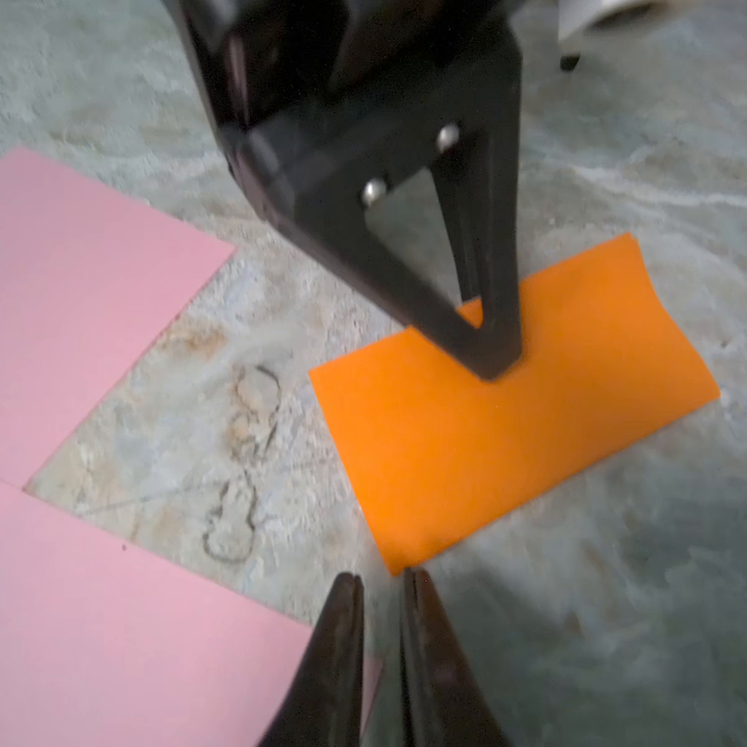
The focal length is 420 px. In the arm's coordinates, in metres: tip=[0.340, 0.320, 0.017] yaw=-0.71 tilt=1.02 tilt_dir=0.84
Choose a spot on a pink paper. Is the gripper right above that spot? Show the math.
Pink paper: pixel (46, 636)
Going straight down, the gripper lands at: (375, 611)
Gap right in the image ~ -0.079 m
Gap up in the image ~ -0.006 m
Image right, in the arm's axes = (cos(yaw), sin(yaw)) = (cos(-0.71), sin(-0.71)) = (0.758, -0.652)
Image up, in the arm's axes = (-sin(yaw), cos(yaw)) = (0.652, 0.758)
Move = gap right * image right + gap up * image up = -0.079 * (0.758, -0.652) + (-0.006) * (0.652, 0.758) = (-0.064, 0.047) m
New position = tip + move = (0.340, 0.320) + (-0.064, 0.047) = (0.276, 0.367) m
Distance to move = sqrt((-0.064)**2 + 0.047**2) = 0.079 m
Lined up (within 0.02 m)? 0.079 >= 0.02, so no
